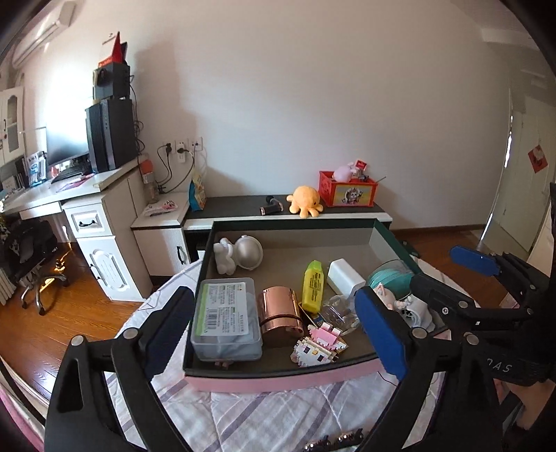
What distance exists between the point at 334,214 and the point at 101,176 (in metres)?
1.209

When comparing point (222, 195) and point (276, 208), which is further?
point (222, 195)

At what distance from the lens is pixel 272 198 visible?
1236 millimetres

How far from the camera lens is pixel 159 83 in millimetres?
900

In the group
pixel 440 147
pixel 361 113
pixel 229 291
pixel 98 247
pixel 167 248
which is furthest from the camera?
pixel 440 147

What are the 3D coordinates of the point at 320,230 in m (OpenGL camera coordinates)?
(0.078, -0.003, -0.346)

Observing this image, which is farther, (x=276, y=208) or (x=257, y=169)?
(x=257, y=169)

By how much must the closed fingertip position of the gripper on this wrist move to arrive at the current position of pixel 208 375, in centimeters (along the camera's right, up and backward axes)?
(-5.0, -7.8, -0.1)

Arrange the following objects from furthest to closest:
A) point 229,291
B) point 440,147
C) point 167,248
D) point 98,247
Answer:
1. point 440,147
2. point 167,248
3. point 98,247
4. point 229,291

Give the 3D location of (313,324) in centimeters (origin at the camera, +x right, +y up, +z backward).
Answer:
(4.2, -9.8, -20.1)

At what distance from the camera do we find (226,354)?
15.5 centimetres

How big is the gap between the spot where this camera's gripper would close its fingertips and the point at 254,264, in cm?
16.9

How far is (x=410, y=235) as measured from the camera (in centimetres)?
170.9

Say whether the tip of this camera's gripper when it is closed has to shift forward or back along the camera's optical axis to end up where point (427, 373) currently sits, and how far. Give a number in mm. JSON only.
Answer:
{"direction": "back", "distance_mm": 87}

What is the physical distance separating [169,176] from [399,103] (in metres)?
1.621

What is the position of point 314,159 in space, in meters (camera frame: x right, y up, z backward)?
(0.261, 0.435, -1.278)

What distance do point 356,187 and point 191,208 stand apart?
959mm

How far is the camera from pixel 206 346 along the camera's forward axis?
15.2 centimetres

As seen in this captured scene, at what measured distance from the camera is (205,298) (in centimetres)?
19.3

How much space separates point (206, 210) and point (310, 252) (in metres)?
0.918

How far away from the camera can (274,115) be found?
111.4cm

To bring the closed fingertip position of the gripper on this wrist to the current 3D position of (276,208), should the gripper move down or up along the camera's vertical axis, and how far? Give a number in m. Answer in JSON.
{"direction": "up", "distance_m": 0.139}

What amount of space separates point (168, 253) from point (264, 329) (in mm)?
1020

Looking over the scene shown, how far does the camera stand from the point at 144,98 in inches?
36.40

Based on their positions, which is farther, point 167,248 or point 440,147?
point 440,147

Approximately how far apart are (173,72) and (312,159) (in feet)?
3.340

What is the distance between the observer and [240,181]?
1288 millimetres
